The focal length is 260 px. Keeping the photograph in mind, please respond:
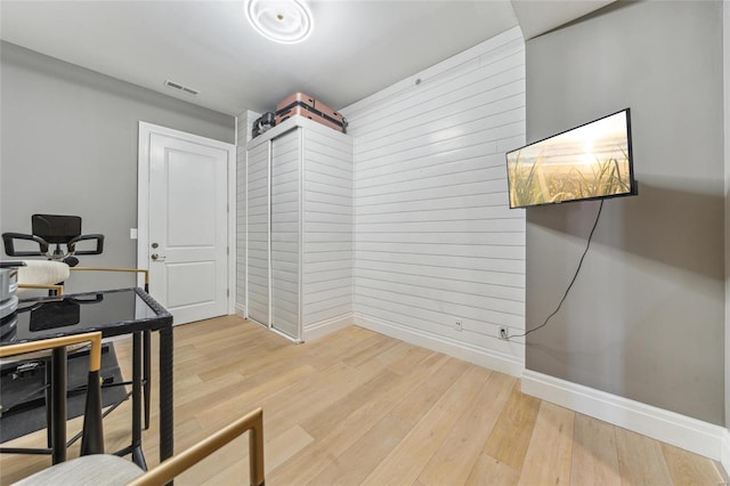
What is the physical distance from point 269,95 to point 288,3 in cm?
142

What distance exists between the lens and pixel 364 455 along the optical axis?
1332 millimetres

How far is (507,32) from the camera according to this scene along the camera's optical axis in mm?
2066

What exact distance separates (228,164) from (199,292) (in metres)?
1.72

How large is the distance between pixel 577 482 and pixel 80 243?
406 cm

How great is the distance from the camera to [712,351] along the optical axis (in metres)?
1.33

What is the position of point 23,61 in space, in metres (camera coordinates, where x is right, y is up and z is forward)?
(-2.96, 1.58, 2.29)

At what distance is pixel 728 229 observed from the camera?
1274 millimetres

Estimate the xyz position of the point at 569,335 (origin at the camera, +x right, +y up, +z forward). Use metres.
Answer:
(1.32, -0.60, 1.70)

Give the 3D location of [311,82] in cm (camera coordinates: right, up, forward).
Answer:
(-56, 169, 278)

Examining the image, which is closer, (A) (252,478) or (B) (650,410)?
(A) (252,478)

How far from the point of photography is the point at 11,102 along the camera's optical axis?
7.36ft

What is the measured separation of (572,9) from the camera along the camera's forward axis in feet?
5.30

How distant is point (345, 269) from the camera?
10.4ft

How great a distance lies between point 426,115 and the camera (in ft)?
8.43

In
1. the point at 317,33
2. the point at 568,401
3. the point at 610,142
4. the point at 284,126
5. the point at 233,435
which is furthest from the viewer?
the point at 284,126

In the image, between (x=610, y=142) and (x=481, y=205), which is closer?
(x=610, y=142)

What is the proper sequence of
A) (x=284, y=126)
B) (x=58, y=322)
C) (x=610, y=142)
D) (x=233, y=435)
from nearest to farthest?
1. (x=233, y=435)
2. (x=58, y=322)
3. (x=610, y=142)
4. (x=284, y=126)

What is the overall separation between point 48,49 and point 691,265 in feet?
16.1

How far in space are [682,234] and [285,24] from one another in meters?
2.73

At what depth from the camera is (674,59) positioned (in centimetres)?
142

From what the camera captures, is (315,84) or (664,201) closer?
(664,201)

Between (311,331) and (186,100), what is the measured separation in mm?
3104
